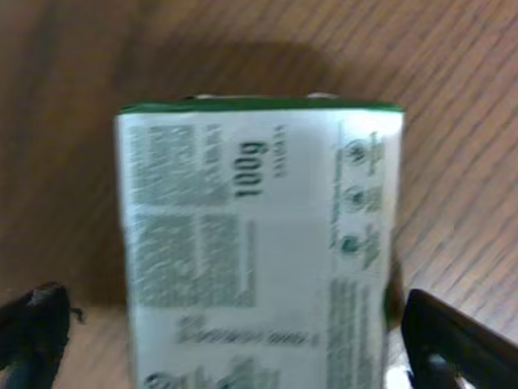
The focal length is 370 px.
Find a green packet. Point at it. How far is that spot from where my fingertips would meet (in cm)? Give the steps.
Where the fingertips would meet: pixel (230, 318), depth ~ 9.5 cm
Green packet: pixel (259, 173), depth ~ 6.9 cm
Ahead = object depth - fingertip depth = 6.9 - 9.5 = -2.6 cm
Right of the fingertips ~ 0.5 cm
Down from the fingertips ~ -3.6 cm
Total distance = sqrt(ahead**2 + right**2 + down**2) = sqrt((-2.6)**2 + 0.5**2 + (-3.6)**2) = 4.5 cm
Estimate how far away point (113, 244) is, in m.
0.103
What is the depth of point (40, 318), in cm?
8.2
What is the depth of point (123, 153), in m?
0.072
